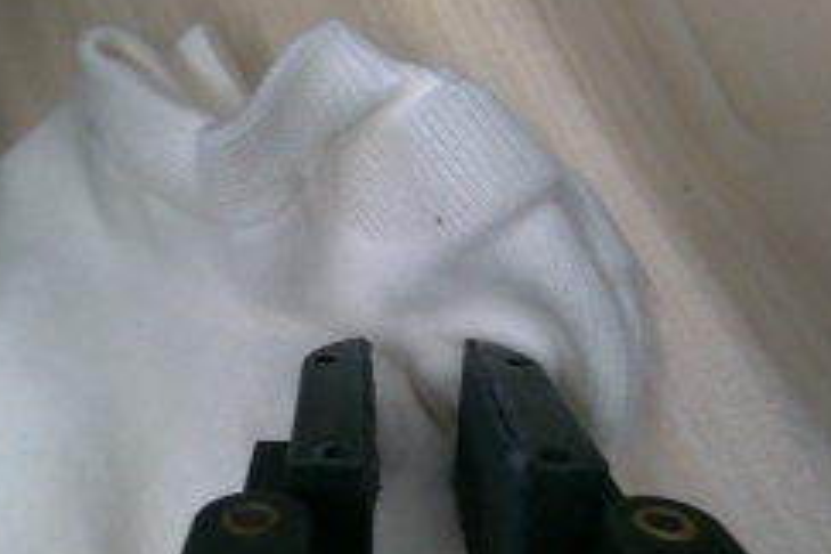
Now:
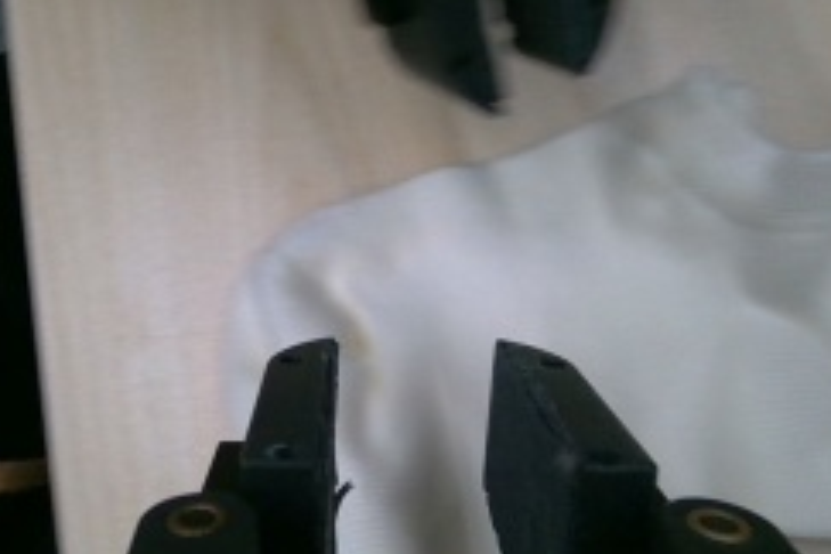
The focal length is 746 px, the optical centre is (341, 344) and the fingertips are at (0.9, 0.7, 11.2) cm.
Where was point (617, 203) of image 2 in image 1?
[100, 211]
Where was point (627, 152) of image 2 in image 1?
[89, 147]
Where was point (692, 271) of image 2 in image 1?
[188, 283]
